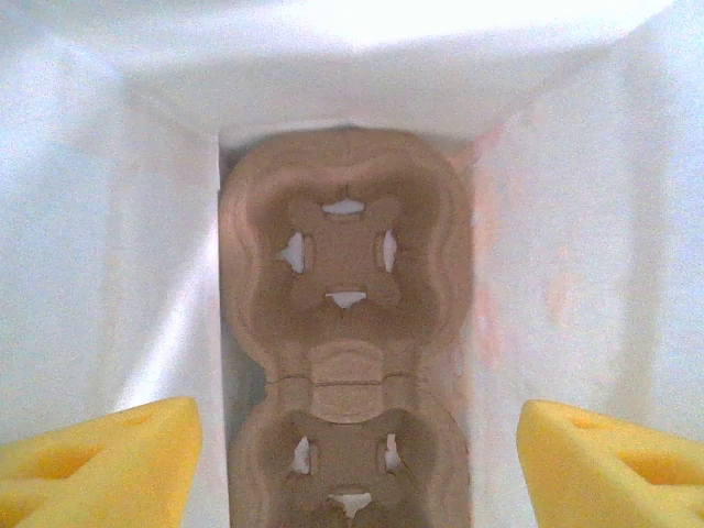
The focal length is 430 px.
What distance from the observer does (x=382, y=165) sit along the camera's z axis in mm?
175

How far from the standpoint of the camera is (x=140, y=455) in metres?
0.070

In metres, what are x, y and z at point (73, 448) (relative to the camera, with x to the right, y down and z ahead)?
(-0.047, 0.031, 0.071)

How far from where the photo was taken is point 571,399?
0.115m

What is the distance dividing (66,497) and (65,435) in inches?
0.79

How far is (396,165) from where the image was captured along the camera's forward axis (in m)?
0.175

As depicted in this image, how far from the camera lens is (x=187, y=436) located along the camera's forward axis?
0.088 m

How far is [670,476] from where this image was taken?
2.69 inches

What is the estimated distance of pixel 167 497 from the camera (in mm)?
80

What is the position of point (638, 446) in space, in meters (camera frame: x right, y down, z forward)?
(0.047, 0.030, 0.070)

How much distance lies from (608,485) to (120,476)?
0.238 ft

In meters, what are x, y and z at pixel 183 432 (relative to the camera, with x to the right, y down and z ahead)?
(-0.034, 0.034, 0.086)

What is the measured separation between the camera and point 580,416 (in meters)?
0.080

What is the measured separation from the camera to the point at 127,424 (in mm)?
77
